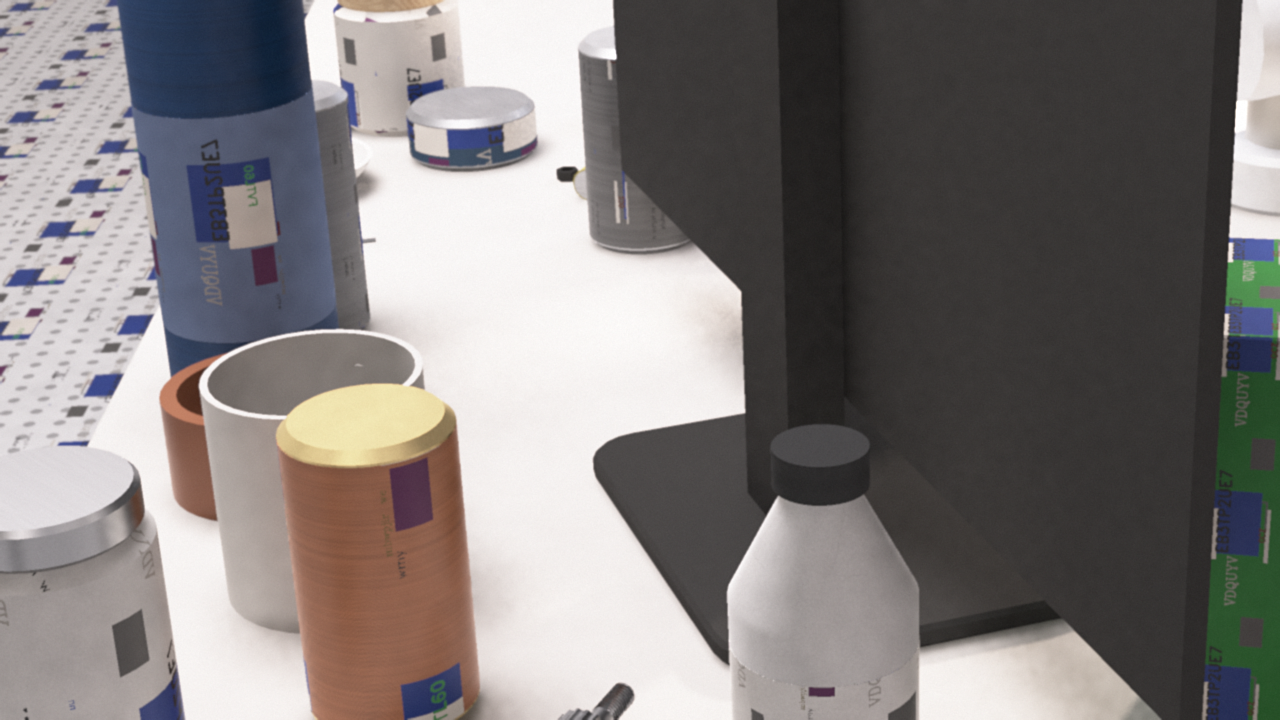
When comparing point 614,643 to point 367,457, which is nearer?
point 367,457

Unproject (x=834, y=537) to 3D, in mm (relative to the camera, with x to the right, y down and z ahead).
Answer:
(59, 53, 685)

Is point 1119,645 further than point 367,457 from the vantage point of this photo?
No

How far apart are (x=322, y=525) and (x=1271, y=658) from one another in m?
0.336

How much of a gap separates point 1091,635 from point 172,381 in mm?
487

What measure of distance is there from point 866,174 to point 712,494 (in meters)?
0.192

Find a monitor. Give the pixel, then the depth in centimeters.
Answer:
(955, 297), 81.5 centimeters

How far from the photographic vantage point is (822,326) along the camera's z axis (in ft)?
3.040

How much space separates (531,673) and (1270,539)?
29.3 centimetres

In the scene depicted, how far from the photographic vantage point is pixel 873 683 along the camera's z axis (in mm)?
692

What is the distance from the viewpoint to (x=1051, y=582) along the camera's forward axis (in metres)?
0.775

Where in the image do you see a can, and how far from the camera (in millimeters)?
[472,128], 1460 millimeters

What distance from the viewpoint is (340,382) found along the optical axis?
985 millimetres

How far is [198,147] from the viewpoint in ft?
3.549

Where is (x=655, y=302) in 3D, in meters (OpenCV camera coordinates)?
(0.009, -0.032, 1.250)

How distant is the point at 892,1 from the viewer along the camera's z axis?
32.59 inches

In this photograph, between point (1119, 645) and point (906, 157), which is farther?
point (906, 157)

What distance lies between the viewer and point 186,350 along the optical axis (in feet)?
3.716

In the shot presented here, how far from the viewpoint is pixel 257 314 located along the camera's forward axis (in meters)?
1.117
